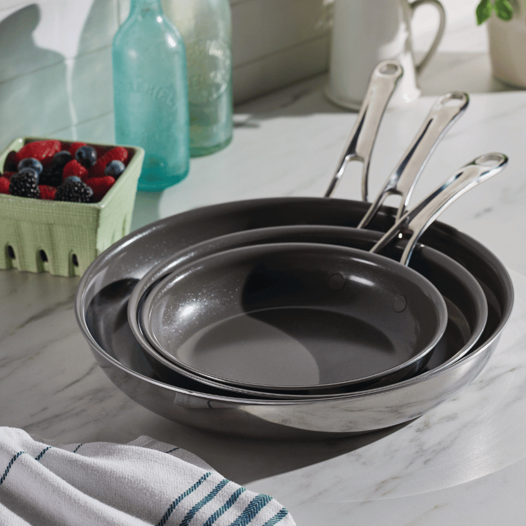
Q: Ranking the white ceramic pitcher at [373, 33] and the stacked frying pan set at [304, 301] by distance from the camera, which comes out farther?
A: white ceramic pitcher
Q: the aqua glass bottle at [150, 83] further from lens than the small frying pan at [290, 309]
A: yes
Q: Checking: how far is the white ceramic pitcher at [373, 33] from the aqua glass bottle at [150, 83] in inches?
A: 11.0
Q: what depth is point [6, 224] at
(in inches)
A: 35.3
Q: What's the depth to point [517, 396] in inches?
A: 31.3
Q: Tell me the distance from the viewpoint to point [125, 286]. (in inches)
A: 33.7
